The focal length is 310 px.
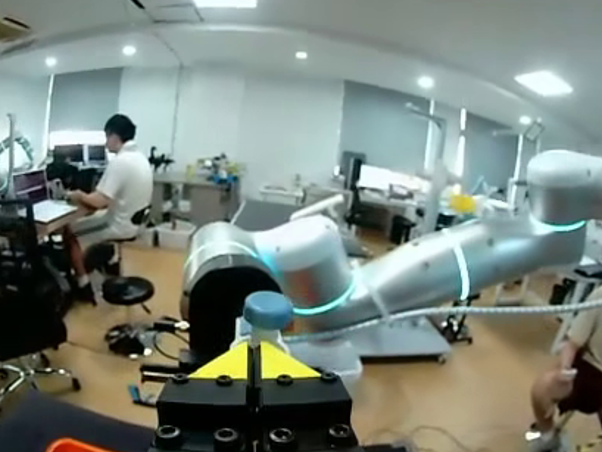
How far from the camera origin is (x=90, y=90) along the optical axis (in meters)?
4.177

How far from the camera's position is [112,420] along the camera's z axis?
1.185 feet

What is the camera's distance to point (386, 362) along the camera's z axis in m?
1.846

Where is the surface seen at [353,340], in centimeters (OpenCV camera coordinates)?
(35.8, 73.2, 190.3)

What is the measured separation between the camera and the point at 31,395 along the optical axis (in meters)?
0.326

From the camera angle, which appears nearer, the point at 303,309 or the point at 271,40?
the point at 303,309

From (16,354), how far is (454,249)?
136.0cm

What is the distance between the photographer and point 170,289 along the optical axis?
7.757ft

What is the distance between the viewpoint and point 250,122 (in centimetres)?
460.8

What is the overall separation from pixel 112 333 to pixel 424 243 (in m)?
1.946

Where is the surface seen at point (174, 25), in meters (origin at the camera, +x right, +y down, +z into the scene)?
(-1.322, -2.274, 2.766)

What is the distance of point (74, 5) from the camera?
6.196ft

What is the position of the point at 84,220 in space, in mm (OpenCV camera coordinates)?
(-1553, -46, 1870)

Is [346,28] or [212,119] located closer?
[346,28]

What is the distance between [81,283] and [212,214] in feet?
5.540

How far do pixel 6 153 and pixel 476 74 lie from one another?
5.282 meters

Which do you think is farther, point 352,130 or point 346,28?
point 352,130

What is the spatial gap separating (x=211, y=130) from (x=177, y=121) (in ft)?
1.915

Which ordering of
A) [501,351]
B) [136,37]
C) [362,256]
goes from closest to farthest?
[362,256] → [501,351] → [136,37]

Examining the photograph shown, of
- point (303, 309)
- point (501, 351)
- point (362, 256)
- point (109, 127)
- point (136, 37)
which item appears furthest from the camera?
point (136, 37)

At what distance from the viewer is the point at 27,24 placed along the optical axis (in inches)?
74.50

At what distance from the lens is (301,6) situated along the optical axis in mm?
2482

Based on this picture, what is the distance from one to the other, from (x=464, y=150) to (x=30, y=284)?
609.5 centimetres
